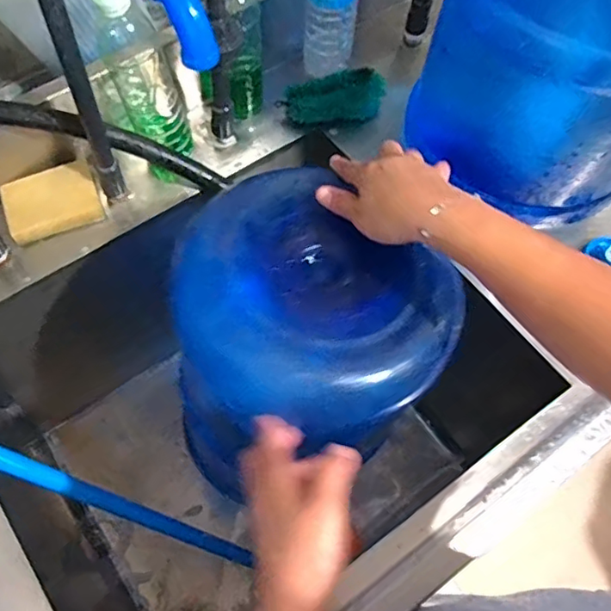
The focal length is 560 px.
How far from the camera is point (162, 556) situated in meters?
0.784

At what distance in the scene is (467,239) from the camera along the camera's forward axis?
0.404 m

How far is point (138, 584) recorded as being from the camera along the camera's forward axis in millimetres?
762

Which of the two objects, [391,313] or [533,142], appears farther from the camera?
[533,142]

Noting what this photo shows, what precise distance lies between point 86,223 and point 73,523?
43.5cm

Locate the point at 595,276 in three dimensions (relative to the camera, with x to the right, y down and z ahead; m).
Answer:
(0.189, -0.018, 0.381)

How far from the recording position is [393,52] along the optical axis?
0.816 meters

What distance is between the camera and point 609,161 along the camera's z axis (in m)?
0.553

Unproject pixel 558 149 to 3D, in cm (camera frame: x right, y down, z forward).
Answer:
(23.0, -14.2, 54.0)

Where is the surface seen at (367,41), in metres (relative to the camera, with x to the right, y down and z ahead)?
(0.084, -0.364, 0.813)

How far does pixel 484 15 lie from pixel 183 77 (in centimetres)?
39.8

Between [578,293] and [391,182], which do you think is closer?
[578,293]

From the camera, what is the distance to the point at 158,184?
676 mm

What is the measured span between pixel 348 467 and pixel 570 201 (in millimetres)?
402

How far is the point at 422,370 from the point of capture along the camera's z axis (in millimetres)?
446

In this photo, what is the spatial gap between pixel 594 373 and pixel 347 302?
18.3 cm

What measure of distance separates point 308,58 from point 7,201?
409 mm

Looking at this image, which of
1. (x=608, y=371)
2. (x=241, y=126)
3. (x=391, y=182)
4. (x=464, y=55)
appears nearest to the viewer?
(x=608, y=371)

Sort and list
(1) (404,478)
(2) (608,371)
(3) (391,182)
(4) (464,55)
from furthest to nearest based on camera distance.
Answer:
(1) (404,478)
(4) (464,55)
(3) (391,182)
(2) (608,371)

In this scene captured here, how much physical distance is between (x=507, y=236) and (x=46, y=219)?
48.1 centimetres

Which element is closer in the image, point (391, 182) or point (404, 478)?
point (391, 182)

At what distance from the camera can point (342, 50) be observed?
73.5cm

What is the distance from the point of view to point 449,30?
0.547m
